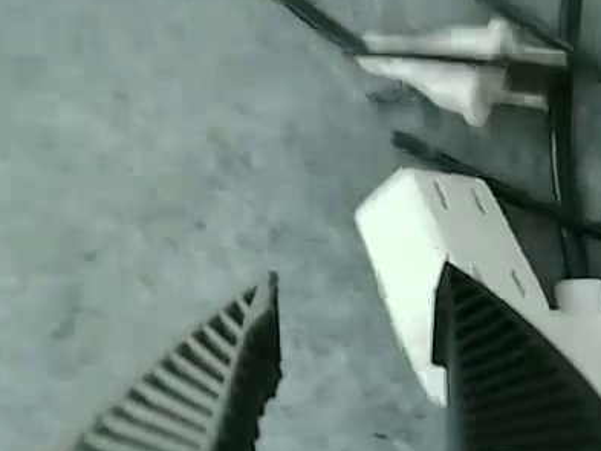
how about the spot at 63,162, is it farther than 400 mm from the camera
No
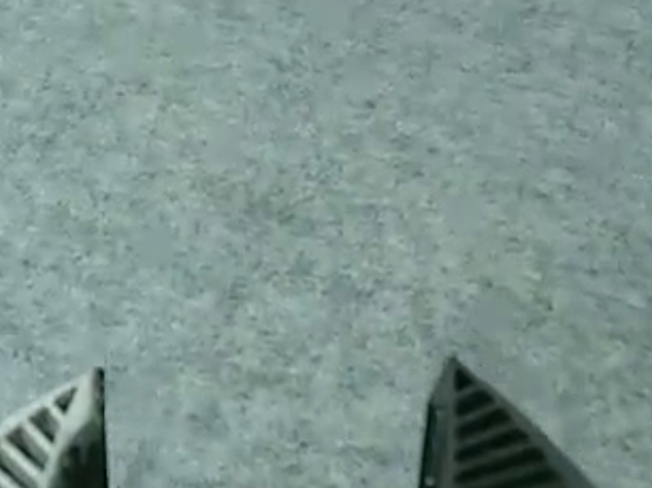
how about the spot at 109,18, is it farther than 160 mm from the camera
Yes
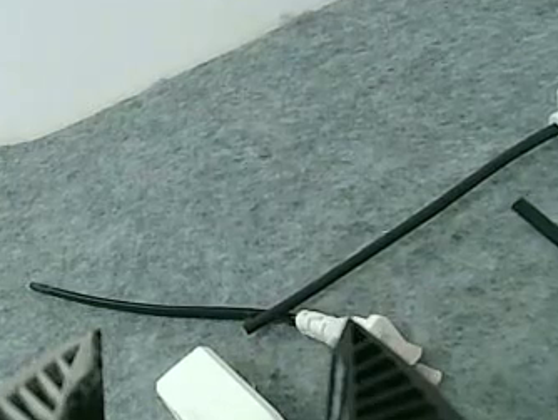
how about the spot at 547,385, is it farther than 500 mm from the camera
No
